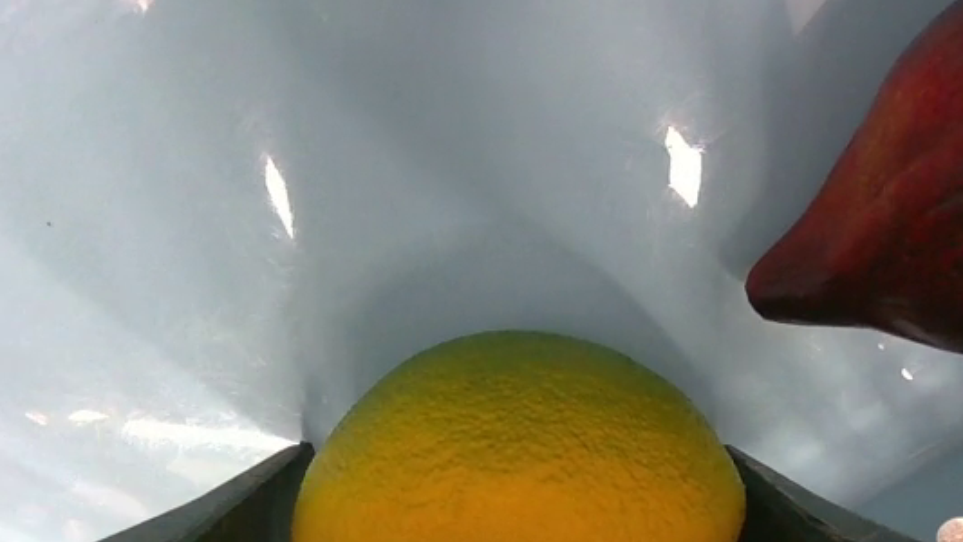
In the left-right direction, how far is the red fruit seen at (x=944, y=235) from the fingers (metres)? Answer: right by 0.056
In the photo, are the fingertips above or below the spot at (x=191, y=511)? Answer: above
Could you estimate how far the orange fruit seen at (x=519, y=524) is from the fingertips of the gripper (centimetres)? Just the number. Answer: 4.4
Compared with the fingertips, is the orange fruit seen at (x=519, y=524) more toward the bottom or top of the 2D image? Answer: bottom
